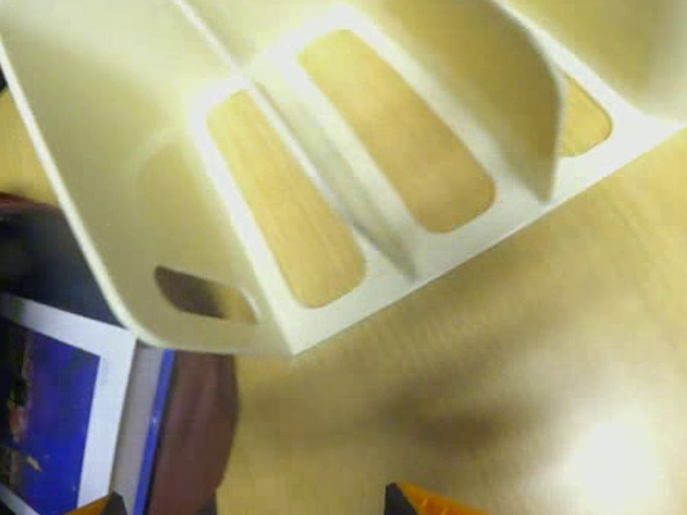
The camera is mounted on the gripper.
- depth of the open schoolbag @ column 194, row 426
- roughly 245 millimeters
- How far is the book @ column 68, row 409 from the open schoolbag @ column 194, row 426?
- roughly 74 millimeters
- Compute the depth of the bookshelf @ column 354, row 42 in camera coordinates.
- roughly 302 millimeters
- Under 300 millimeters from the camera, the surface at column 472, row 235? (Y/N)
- Y
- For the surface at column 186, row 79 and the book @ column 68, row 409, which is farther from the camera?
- the surface at column 186, row 79
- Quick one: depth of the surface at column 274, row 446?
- roughly 266 millimeters
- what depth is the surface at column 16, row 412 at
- roughly 245 millimeters
